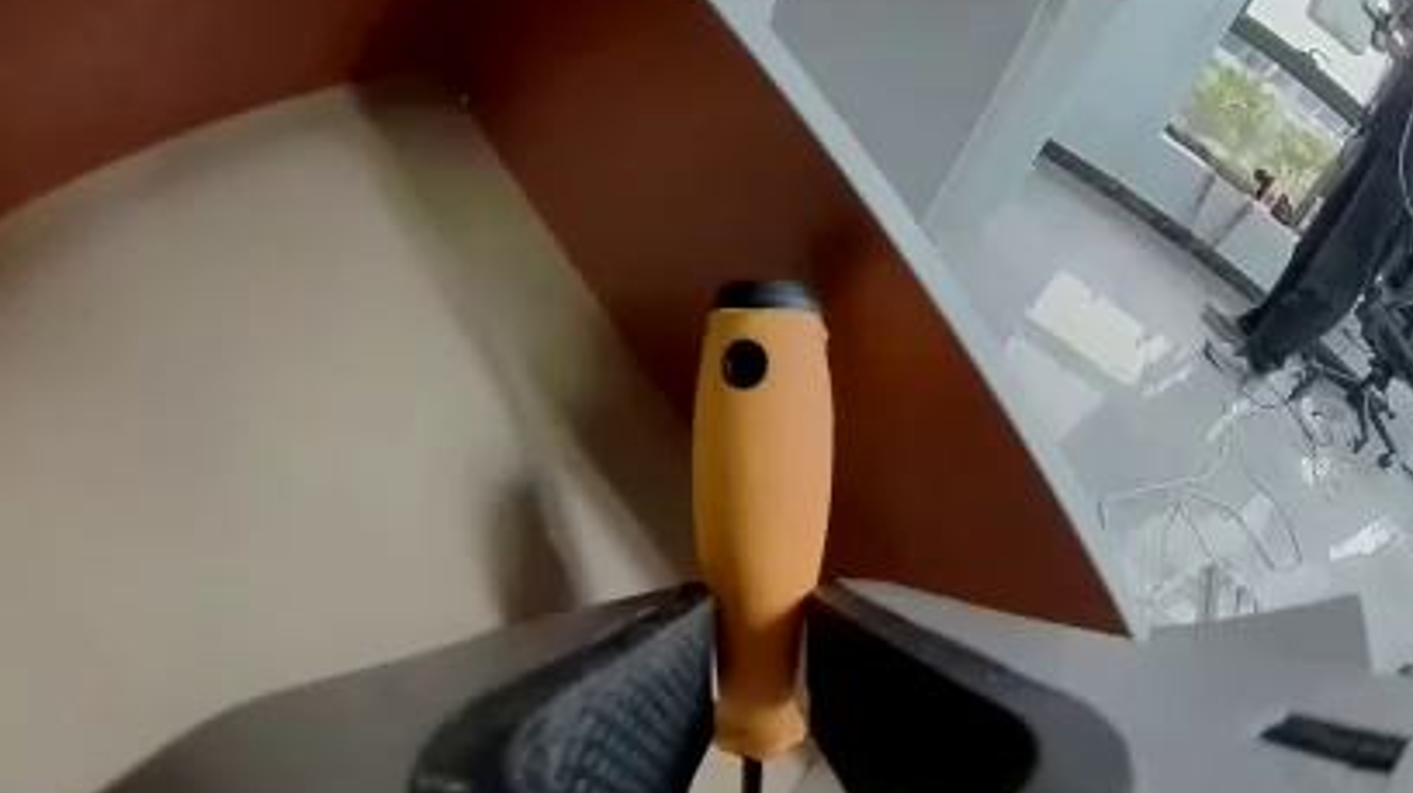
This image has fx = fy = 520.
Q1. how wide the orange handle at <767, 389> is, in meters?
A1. 0.026

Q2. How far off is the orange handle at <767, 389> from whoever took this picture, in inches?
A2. 4.1

